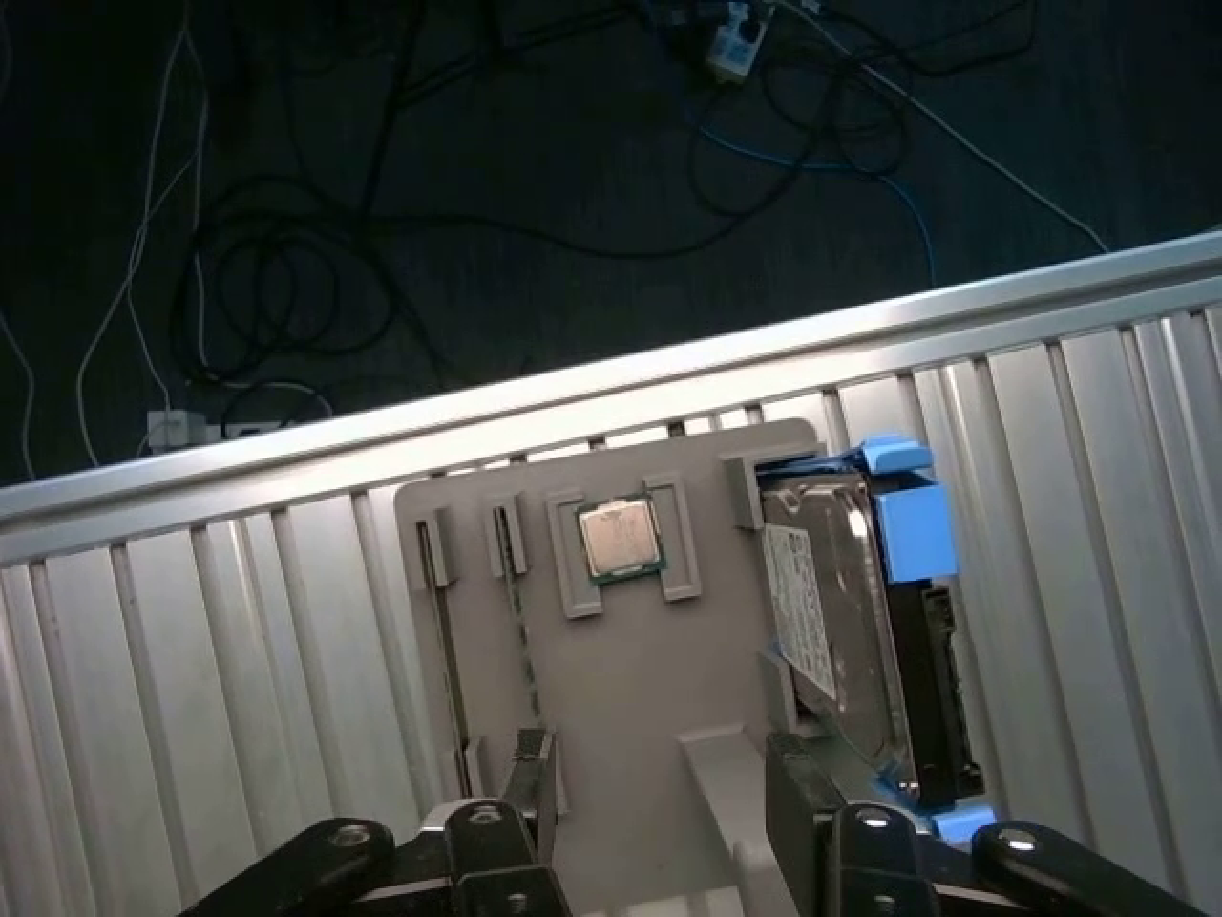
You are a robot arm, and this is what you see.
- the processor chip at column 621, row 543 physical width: 3.6 cm
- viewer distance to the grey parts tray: 36.2 cm
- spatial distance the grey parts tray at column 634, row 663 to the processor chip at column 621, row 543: 6.0 cm
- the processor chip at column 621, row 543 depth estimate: 35.3 cm
